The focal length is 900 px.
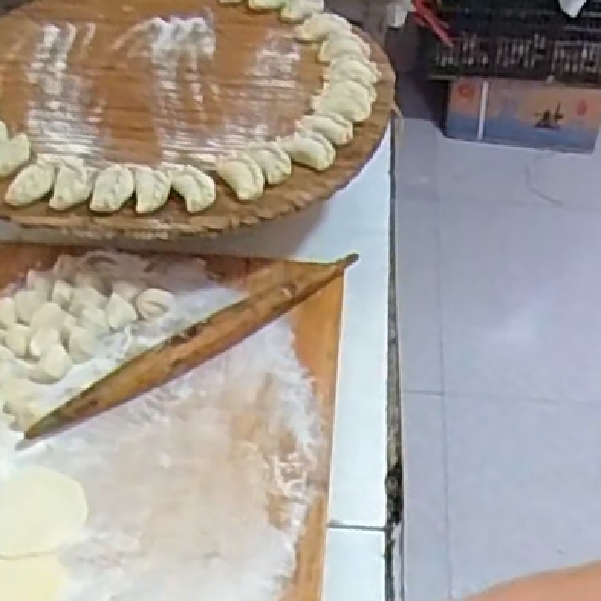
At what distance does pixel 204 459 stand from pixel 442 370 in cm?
110.7

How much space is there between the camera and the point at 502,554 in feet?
4.800

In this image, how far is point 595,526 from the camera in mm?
1557

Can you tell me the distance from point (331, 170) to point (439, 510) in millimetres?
854

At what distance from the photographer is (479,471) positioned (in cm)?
159.1

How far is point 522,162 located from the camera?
7.624 ft

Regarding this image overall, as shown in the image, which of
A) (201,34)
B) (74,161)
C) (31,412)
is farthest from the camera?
(201,34)

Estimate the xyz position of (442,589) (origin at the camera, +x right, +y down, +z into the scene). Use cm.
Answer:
(22.2, 45.0, 140.6)

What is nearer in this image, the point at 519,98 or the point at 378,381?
the point at 378,381

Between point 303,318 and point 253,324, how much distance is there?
5.5 centimetres

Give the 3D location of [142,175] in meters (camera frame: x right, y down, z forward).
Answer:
(-0.141, -0.112, 0.807)

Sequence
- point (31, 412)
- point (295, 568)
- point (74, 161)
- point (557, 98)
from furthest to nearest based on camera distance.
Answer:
point (557, 98) > point (74, 161) > point (31, 412) > point (295, 568)

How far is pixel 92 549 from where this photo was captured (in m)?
0.657

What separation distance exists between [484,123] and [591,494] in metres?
1.107

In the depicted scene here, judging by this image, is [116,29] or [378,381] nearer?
[378,381]

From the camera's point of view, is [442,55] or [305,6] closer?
[305,6]

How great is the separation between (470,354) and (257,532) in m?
1.188

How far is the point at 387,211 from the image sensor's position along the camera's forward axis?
992mm

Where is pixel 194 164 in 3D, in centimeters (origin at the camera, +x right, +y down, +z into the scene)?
(-9.7, -12.5, 83.0)

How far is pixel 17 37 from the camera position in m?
1.024

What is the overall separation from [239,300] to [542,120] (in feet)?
5.490

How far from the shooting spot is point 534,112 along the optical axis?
2272 mm

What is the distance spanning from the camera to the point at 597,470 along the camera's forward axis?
1619mm
